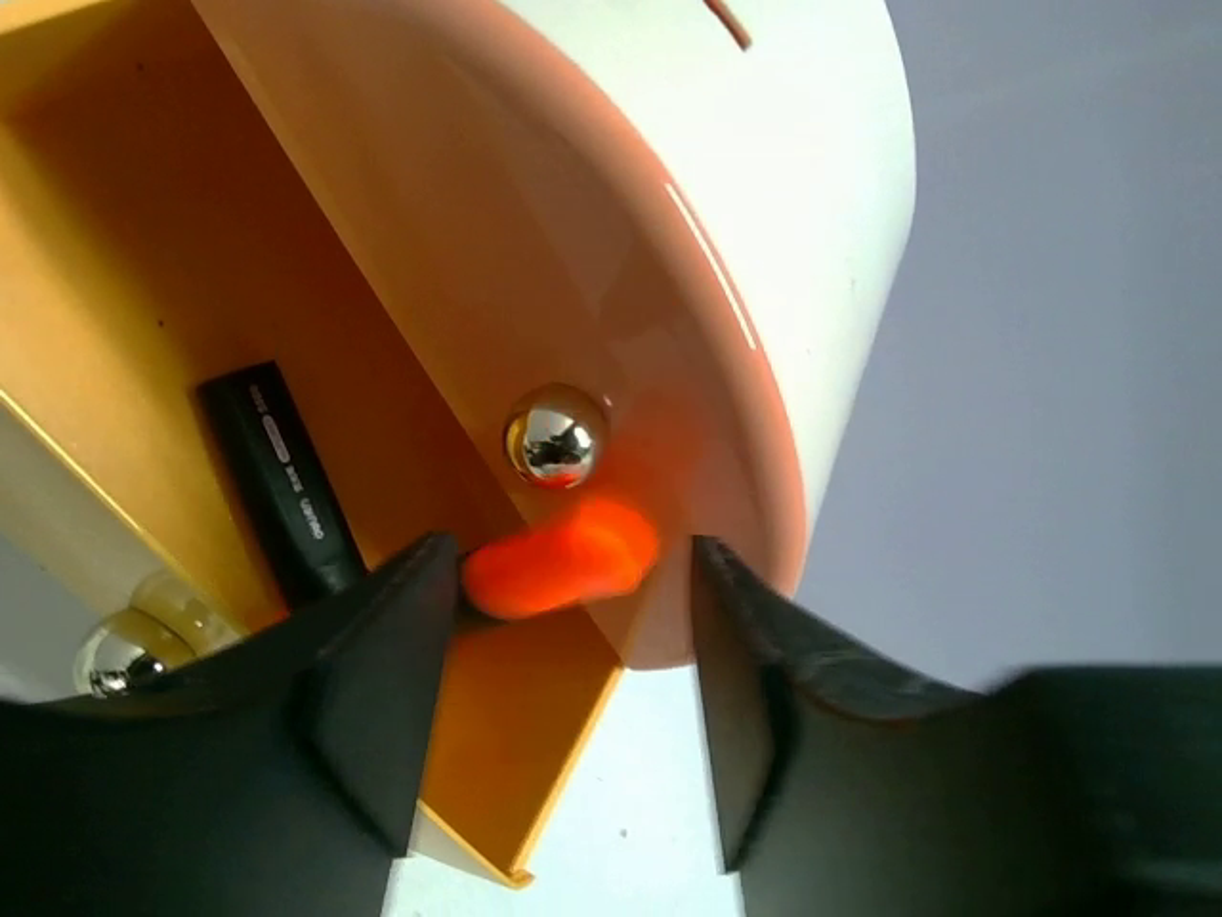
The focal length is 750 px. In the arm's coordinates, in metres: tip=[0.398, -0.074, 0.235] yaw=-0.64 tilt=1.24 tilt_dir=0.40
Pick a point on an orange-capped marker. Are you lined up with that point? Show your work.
Orange-capped marker: pixel (596, 553)
Going straight down, the gripper lands at: (236, 539)
Error right in the picture ≈ 0.023 m
Error up in the picture ≈ -0.001 m
Picture right, in the arm's axes = (cos(yaw), sin(yaw)) = (cos(-0.64), sin(-0.64)) = (0.802, -0.597)
Picture up, in the arm's axes = (-sin(yaw), cos(yaw)) = (0.597, 0.802)
Move = error right * picture right + error up * picture up = 0.023 * (0.802, -0.597) + (-0.001) * (0.597, 0.802) = (0.018, -0.015) m
New position = tip + move = (0.398, -0.074) + (0.018, -0.015) = (0.416, -0.089) m
Distance to move = sqrt(0.018^2 + (-0.015)^2) = 0.023 m
Lined up (within 0.02 m)? 0.023 >= 0.02, so no
